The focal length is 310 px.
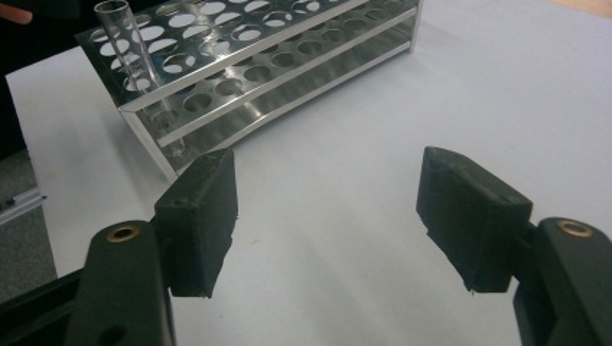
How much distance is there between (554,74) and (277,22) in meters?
0.232

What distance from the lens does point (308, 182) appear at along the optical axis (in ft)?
0.693

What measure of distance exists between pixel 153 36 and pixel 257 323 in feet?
0.601

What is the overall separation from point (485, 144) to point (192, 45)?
204mm

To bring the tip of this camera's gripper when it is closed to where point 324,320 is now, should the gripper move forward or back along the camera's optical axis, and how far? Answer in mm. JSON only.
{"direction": "forward", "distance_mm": 45}

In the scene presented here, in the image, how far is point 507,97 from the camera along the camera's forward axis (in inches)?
9.66

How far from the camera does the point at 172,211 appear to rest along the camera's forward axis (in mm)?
69

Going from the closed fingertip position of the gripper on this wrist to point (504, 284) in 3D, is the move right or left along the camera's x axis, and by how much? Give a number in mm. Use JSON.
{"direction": "right", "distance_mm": 40}

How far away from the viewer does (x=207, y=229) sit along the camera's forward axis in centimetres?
7.5

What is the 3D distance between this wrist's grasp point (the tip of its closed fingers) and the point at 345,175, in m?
0.101

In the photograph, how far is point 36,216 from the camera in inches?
41.15

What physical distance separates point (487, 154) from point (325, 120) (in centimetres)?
11.7

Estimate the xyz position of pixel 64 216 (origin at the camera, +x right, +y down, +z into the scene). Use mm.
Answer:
(-163, 30, 211)

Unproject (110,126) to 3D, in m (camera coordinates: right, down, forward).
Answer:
(-0.165, -0.039, 0.263)

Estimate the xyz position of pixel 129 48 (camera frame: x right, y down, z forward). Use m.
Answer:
(-0.091, -0.064, 0.160)

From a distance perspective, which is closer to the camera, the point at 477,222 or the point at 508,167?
the point at 477,222

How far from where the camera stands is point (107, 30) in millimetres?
152

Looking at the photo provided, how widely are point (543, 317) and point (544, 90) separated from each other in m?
0.252

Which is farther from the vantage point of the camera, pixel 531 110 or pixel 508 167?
pixel 531 110

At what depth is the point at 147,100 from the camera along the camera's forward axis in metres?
0.168

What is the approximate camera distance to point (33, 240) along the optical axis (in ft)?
3.258

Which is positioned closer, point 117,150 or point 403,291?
point 403,291

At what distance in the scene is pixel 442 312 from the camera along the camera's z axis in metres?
0.155

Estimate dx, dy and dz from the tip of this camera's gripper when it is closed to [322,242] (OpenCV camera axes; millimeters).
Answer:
(1, 34, 71)

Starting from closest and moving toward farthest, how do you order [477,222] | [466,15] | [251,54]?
[477,222], [251,54], [466,15]

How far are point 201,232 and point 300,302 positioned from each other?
109mm

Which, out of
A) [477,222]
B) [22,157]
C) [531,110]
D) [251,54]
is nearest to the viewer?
[477,222]
